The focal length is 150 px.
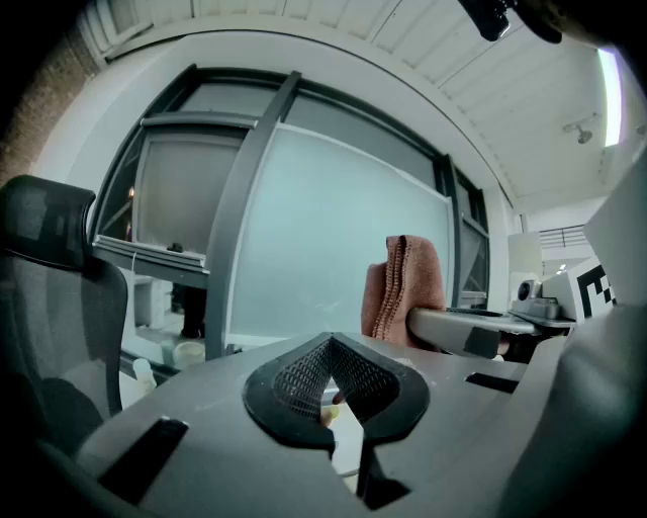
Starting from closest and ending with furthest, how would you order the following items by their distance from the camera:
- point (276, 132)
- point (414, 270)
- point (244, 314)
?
point (414, 270) < point (244, 314) < point (276, 132)

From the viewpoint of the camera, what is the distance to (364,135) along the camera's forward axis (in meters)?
1.02

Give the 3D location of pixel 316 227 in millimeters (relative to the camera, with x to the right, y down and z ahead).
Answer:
(-43, -167, 808)

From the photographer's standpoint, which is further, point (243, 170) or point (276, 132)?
point (276, 132)

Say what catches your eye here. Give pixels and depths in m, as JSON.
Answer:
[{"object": "rust-brown cloth", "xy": [408, 283], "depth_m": 0.120}, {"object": "big frosted pane", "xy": [334, 233], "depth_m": 0.838}]

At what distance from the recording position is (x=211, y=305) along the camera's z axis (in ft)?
1.72

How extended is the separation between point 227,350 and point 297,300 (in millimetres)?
444

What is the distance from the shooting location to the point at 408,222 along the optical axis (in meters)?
1.04

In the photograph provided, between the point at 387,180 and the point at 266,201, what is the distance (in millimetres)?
853

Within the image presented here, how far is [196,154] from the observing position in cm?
64.1

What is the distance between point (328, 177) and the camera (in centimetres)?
84.9

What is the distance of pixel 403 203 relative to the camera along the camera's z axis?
3.401 ft

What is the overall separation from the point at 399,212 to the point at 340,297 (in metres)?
0.74

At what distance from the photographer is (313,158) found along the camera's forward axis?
82.6cm

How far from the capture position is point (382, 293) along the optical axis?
129mm

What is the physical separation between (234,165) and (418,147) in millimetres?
1687

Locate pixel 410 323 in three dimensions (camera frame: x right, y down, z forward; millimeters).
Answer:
(75, 57, 117)

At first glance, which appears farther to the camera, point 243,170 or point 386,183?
point 386,183
